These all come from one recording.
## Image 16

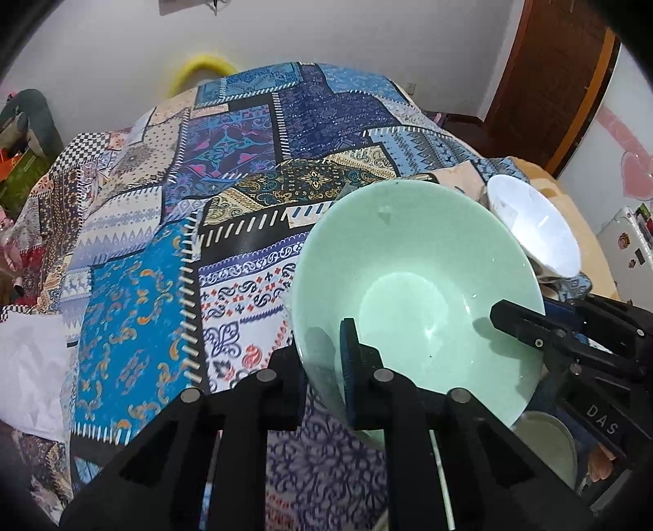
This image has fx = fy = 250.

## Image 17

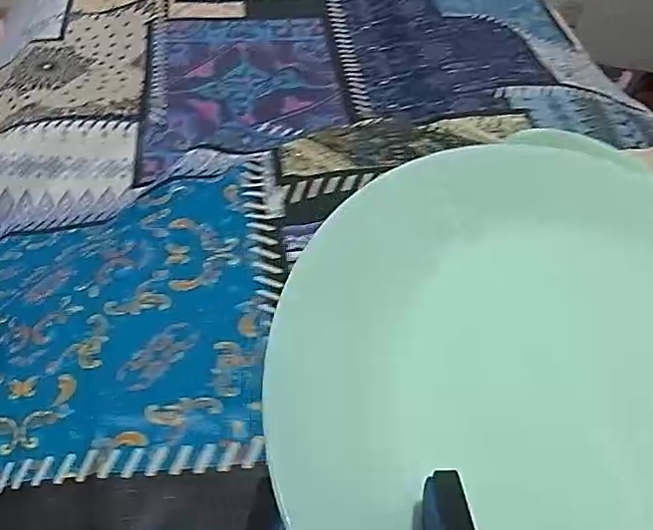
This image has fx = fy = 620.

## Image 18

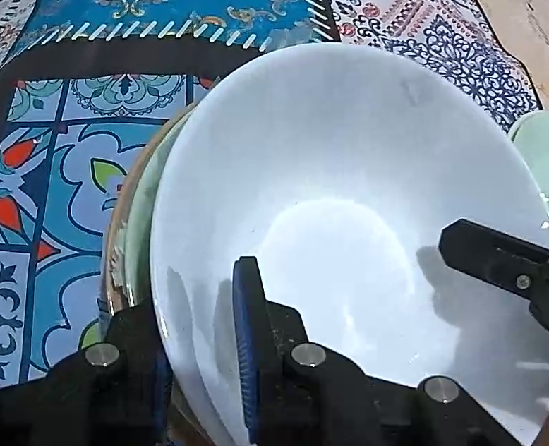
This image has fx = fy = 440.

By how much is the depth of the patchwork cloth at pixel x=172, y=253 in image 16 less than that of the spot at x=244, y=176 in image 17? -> 179mm.
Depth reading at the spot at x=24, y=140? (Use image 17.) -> 454mm.
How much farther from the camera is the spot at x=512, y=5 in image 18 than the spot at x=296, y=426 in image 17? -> 245mm.
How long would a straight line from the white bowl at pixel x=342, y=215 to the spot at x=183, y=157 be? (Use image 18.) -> 76mm.
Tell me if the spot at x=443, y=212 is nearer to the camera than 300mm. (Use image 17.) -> Yes.
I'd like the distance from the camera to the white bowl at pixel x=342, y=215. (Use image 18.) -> 159mm.
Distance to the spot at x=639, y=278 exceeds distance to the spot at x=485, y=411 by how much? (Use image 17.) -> 28mm.
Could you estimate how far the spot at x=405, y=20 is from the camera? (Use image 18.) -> 286mm.
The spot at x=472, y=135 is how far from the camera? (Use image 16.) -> 1578mm.
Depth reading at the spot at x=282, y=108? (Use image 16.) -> 431mm.
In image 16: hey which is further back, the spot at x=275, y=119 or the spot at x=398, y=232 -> The spot at x=275, y=119.
